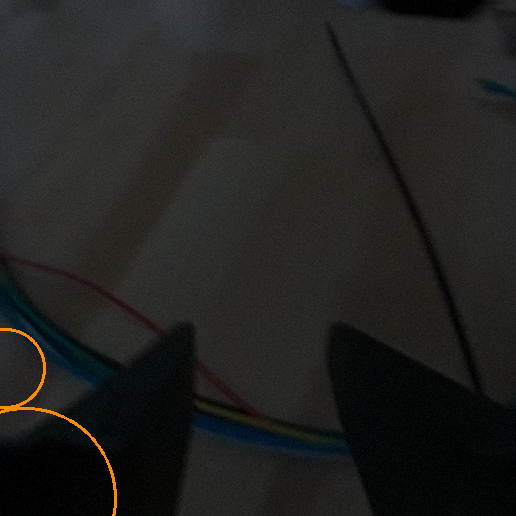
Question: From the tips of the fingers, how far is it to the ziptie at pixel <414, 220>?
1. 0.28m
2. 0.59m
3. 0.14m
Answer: 3. 0.14m

